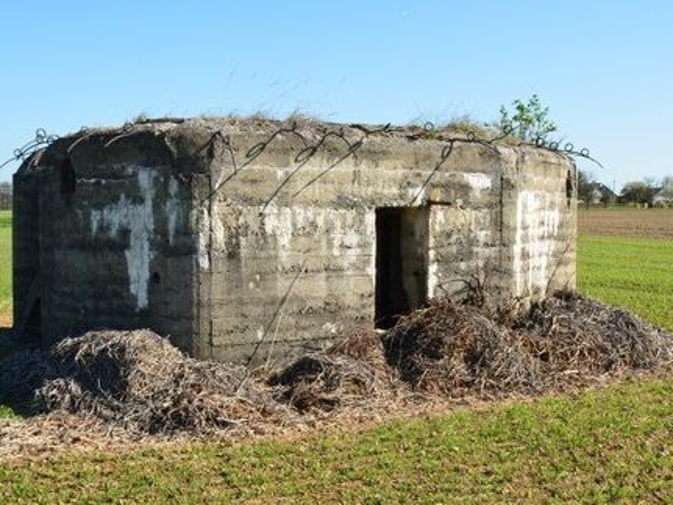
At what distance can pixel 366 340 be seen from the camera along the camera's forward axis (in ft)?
33.6

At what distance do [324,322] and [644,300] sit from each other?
11.5 metres

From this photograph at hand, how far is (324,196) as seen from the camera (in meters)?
10.1

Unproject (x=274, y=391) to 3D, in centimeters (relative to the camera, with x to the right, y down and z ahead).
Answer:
(-69, 154, 933)

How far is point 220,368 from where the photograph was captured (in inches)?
361

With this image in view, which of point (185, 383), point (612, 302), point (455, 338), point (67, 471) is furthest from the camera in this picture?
point (612, 302)

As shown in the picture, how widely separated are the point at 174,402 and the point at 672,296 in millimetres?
14905

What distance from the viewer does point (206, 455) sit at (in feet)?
25.4

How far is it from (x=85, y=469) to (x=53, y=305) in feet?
12.3

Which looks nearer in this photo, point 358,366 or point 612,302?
point 358,366

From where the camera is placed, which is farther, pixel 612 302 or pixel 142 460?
pixel 612 302

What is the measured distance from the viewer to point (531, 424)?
8.78 metres

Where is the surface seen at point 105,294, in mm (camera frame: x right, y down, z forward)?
(-2775, 506, 10028)

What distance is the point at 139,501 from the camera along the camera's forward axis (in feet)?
21.8

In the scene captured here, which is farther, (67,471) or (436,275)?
(436,275)

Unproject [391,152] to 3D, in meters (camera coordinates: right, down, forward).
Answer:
(0.69, -1.25, 10.52)

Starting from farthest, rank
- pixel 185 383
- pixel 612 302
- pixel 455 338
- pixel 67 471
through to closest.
pixel 612 302 → pixel 455 338 → pixel 185 383 → pixel 67 471

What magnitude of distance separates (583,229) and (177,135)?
4871 cm

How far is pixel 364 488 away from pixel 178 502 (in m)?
1.50

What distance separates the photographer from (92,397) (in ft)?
28.9

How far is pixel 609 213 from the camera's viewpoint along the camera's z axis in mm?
78524

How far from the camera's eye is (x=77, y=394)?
8843 millimetres

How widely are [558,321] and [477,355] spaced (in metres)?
1.77
